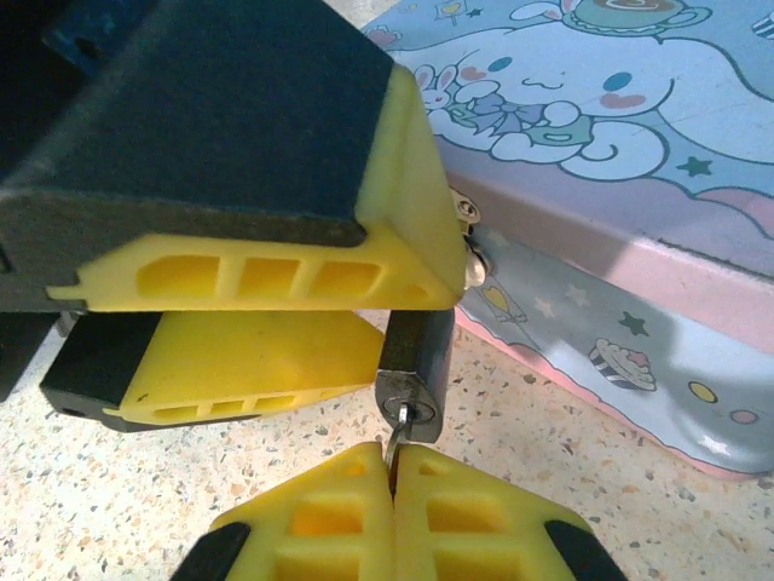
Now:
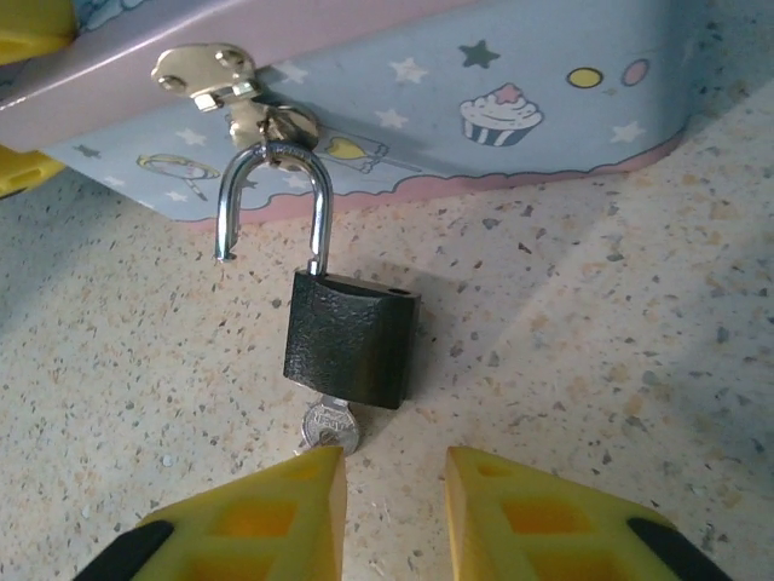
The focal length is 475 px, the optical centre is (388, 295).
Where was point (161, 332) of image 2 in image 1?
hidden
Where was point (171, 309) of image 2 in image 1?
hidden
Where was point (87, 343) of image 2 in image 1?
hidden
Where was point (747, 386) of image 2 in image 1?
out of view
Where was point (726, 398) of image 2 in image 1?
out of view
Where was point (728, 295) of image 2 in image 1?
out of view
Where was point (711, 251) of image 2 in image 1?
out of view
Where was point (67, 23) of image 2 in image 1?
moved
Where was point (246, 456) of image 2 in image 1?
hidden
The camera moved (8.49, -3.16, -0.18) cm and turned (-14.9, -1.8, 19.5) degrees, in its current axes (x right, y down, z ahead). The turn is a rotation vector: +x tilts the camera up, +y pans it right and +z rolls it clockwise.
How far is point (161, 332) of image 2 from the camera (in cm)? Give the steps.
Match in image 1: hidden, so can't triangulate
Estimated depth ≈ 17.3 cm
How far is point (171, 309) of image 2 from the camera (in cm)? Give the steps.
Match in image 1: hidden, so can't triangulate
Estimated depth ≈ 17.4 cm
